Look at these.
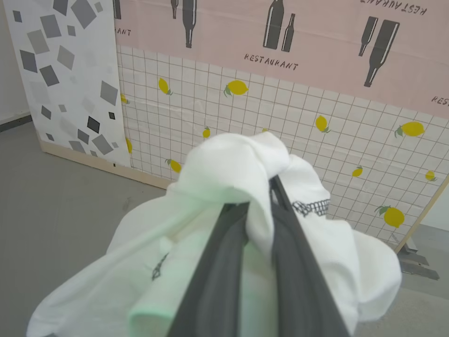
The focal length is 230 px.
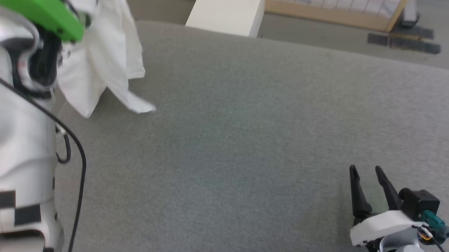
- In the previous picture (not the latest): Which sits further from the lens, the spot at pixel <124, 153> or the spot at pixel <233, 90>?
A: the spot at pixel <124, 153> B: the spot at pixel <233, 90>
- A
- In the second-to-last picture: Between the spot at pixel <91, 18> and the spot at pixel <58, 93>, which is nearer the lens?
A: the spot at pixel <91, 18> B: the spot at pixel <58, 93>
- A
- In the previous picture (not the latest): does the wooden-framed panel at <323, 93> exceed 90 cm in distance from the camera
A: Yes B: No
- B
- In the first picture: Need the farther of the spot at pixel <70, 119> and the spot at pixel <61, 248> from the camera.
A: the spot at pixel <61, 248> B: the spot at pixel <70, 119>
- B
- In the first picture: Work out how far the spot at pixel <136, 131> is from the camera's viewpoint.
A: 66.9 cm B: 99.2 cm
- B
